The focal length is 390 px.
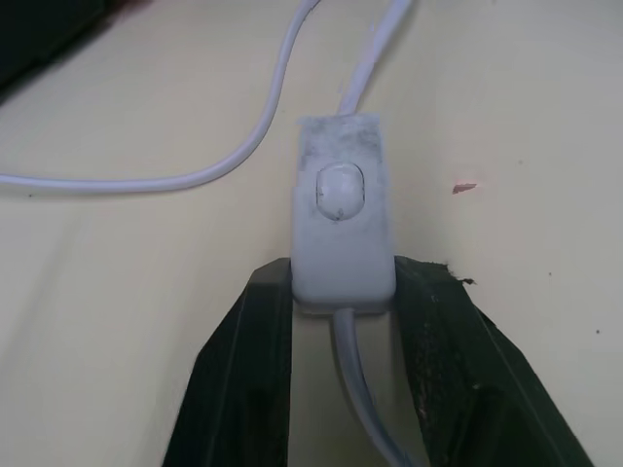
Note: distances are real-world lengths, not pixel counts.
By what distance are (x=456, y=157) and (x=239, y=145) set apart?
0.234ft

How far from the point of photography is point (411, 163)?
111 millimetres

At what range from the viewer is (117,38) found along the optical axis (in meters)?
0.195

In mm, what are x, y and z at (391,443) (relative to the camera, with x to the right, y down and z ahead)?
(17, 44, 81)

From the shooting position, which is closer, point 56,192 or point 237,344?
point 237,344

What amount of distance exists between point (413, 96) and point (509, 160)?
0.122 ft

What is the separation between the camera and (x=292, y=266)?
0.321ft

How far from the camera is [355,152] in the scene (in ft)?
0.360

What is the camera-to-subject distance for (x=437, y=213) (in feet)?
0.342

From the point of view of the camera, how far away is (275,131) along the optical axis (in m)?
0.132

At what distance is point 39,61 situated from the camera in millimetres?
185

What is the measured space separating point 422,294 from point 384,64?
95mm

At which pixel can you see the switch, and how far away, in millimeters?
(344, 209), 100 millimeters

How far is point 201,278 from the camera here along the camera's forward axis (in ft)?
0.363

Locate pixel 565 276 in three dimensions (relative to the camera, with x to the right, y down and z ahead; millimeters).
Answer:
(64, 10, 96)

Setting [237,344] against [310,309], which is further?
[310,309]

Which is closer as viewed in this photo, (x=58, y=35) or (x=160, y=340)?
(x=160, y=340)

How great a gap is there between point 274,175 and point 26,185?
0.349 ft
